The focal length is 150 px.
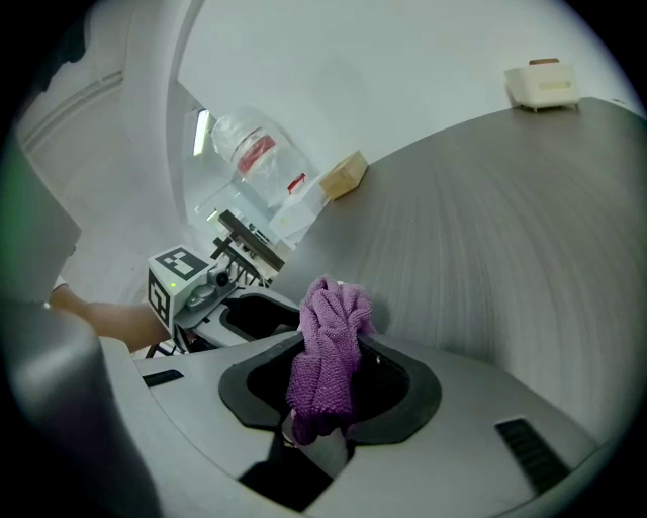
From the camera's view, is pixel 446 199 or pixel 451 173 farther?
pixel 451 173

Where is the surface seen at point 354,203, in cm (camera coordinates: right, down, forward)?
(6.7, -13.9, 39.0)

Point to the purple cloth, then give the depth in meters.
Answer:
(329,349), 0.080 meters

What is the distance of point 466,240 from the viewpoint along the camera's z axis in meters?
0.12

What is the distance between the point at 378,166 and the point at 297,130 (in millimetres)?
422

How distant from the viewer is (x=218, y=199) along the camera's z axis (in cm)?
354.3

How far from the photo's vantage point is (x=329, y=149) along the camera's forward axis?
615 mm

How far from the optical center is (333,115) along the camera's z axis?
49.0cm

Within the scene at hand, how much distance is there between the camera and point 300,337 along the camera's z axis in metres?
0.09

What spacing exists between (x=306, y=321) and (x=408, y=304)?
9.4 centimetres

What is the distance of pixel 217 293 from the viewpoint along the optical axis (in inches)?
6.47

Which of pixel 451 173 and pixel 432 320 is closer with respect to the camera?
pixel 432 320

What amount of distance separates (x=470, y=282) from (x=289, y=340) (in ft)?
0.48

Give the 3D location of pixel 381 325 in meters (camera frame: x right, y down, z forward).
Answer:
(0.050, 0.066, 0.133)

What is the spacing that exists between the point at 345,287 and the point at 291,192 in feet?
1.99

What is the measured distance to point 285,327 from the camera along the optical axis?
20.3 cm

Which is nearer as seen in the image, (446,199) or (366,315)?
(366,315)

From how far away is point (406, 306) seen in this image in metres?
0.13
